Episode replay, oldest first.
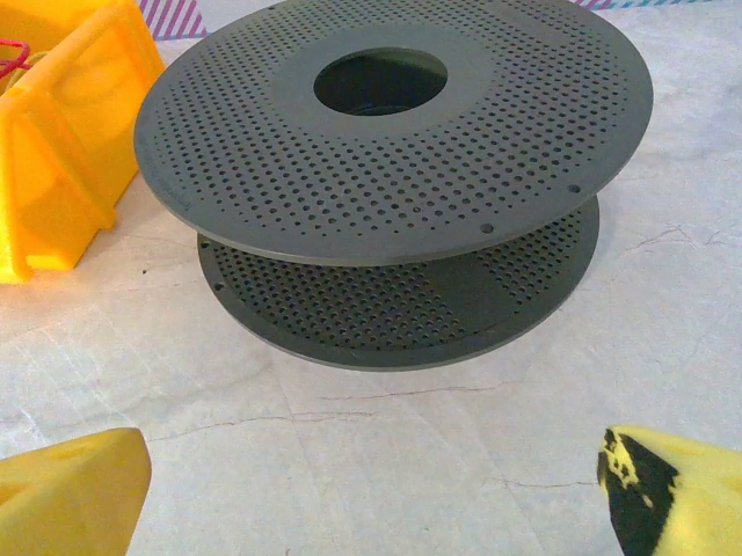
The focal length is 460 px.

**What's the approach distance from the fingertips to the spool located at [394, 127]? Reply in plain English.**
Moving straight along its axis, the tool tip reaches the level of the spool located at [394, 127] after 0.102 m.

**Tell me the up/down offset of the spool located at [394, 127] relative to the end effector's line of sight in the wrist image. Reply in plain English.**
In the wrist camera image, the vertical offset of the spool located at [394, 127] from the gripper's pointing line is 0.050 m up.

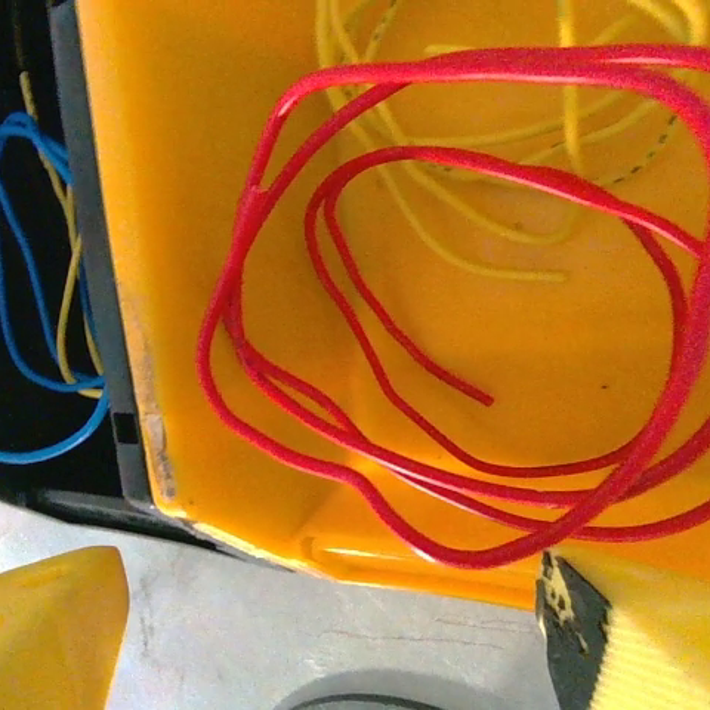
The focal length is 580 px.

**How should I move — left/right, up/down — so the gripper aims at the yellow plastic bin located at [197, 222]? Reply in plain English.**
The end effector points straight at the yellow plastic bin located at [197, 222] after shifting 0.027 m to the left and 0.044 m up.

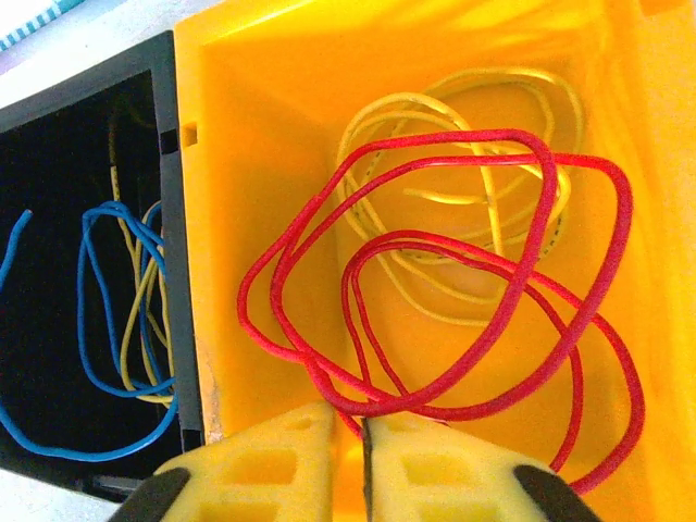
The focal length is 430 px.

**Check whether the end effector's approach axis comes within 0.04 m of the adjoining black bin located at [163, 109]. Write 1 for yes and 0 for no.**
0

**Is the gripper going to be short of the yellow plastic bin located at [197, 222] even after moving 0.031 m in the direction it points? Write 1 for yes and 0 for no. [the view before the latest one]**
1

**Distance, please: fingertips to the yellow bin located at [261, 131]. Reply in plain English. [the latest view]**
From the end effector fingertips to the yellow bin located at [261, 131] it is 0.096 m.

